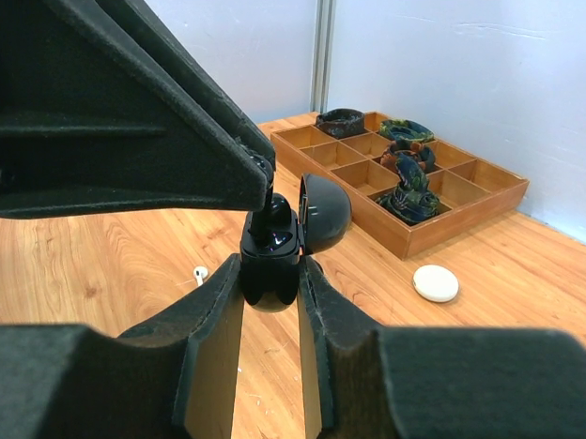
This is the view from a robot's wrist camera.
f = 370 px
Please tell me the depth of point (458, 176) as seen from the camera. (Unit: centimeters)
The depth is 56.3 centimeters.
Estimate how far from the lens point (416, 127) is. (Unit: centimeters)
It's roughly 69.7 centimeters from the lens.
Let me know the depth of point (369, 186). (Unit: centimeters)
Approximately 61.2 centimeters.
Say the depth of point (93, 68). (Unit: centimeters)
Roughly 8.7 centimeters from the viewpoint.
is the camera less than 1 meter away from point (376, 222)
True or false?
True
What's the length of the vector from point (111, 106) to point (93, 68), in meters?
Around 0.009 meters.
